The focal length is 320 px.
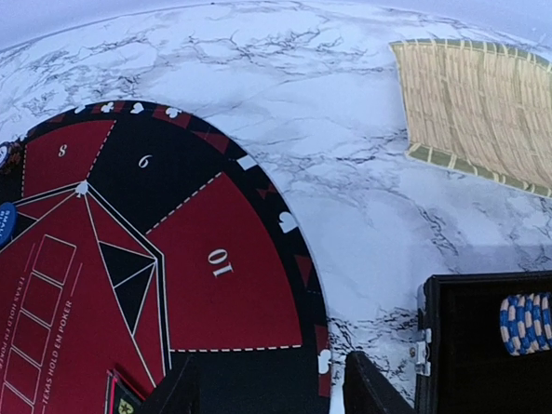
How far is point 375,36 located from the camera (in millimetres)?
295

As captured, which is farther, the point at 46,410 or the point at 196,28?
the point at 196,28

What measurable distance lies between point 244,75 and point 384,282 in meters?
0.219

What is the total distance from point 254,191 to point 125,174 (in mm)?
116

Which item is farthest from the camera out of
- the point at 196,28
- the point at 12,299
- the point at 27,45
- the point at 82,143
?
the point at 27,45

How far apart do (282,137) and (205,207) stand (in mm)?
83

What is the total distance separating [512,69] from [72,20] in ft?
2.054

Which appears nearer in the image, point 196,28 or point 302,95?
point 302,95

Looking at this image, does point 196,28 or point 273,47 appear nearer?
point 273,47

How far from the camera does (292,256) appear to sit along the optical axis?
21.2 centimetres

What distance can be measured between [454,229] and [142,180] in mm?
246

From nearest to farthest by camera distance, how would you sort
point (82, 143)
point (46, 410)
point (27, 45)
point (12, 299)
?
point (46, 410) < point (12, 299) < point (82, 143) < point (27, 45)

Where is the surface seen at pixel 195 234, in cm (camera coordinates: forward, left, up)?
(22.5, 5.8, -2.0)

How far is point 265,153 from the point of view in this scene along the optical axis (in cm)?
24.9

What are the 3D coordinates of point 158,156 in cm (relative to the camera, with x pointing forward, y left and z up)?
(25.7, 9.9, 4.3)

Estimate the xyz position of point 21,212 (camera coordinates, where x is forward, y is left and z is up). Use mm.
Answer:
(254, 256, -5)

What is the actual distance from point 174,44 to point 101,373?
0.337 metres

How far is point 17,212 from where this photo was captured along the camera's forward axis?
25.4cm

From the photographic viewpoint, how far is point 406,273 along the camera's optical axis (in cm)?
20.1

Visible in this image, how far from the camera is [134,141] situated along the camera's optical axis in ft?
0.878

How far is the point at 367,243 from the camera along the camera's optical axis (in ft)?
0.697

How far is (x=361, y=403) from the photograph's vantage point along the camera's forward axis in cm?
7.5

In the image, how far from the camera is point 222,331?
196 mm
